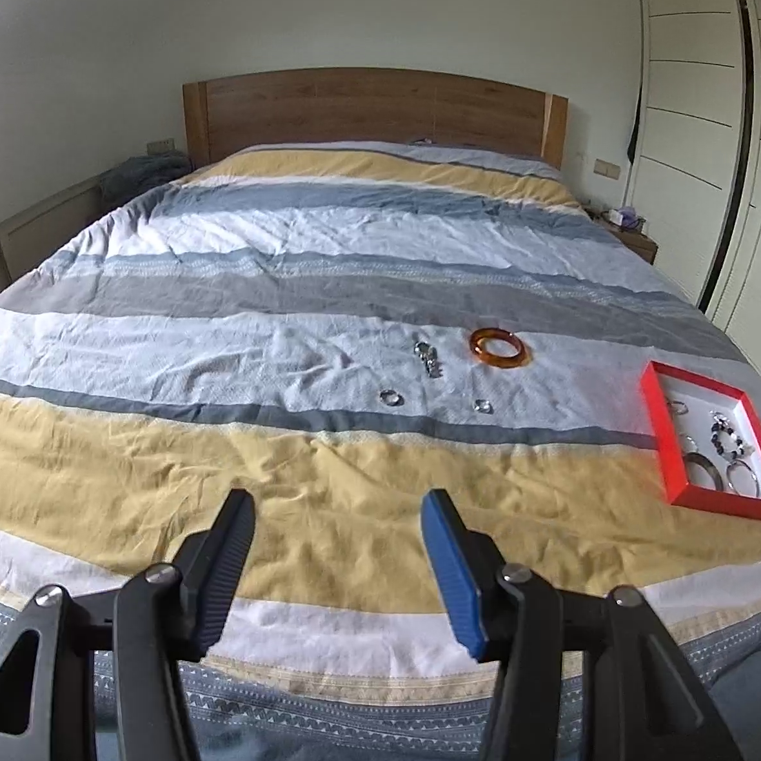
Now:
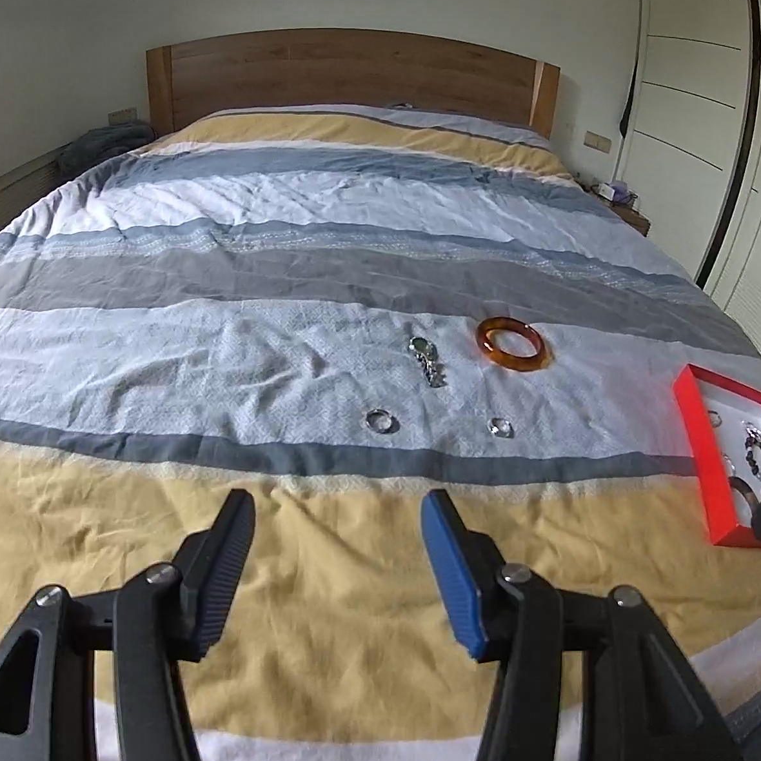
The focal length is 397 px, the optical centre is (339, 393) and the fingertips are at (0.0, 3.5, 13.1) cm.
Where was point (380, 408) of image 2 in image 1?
[390, 389]
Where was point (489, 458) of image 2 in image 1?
[471, 425]
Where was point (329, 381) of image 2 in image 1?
[353, 371]
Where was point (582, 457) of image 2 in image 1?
[547, 428]
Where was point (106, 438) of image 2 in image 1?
[184, 407]
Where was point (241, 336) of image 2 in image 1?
[287, 339]
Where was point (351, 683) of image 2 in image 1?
[363, 564]
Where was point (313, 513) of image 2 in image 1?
[340, 454]
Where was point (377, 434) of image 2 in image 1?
[387, 406]
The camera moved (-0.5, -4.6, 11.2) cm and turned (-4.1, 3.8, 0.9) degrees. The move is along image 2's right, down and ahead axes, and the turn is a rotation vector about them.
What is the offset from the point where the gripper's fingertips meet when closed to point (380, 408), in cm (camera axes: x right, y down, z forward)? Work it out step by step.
In image 1: (390, 389)
Lens distortion: small
Without the rotation = (390, 389) rotated by (4.1, -3.8, -0.9) degrees = (363, 360)
Disparity in y = 360 - 408 = -48 px
Pixels from centre = 360 - 393 = -33 px
Depth = (focal length × move down - pixels from centre × move ahead) / disparity = (397 × (-4.6) - (-33) × 11.2) / (-48) = (-1826.2 - (-369.6)) / (-48) = -1456.6 / (-48) = 30.3 cm
Right of the camera = (x - centre x) × depth / focal length = (380 - 339) × 30.3 / 397 = 3.1 cm
Down from the camera = (y - centre y) × depth / focal length = (408 - 393) × 30.3 / 397 = 1.1 cm
Offset = (right, down, depth) - fingertips = (3.1, 1.1, 30.3) - (0.0, 3.5, 13.1) = (3.1, -2.4, 17.2) cm
Would closing now pinch that exact spot? no
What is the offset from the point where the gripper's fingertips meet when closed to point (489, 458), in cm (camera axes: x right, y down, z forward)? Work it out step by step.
In image 1: (471, 425)
Lens distortion: small
Without the rotation = (471, 425) rotated by (4.1, -3.8, -0.9) degrees = (442, 394)
Disparity in y = 394 - 458 = -64 px
Pixels from centre = 394 - 393 = 1 px
Depth = (focal length × move down - pixels from centre × move ahead) / disparity = (397 × (-4.6) - 1 × 11.2) / (-64) = (-1826.2 - 11.2) / (-64) = -1837.4 / (-64) = 28.7 cm
Right of the camera ≈ 11.6 cm
Down from the camera ≈ 5.0 cm
Offset = (right, down, depth) - fingertips = (11.6, 5.0, 28.7) - (0.0, 3.5, 13.1) = (11.6, 1.5, 15.6) cm
Would closing now pinch that exact spot? no
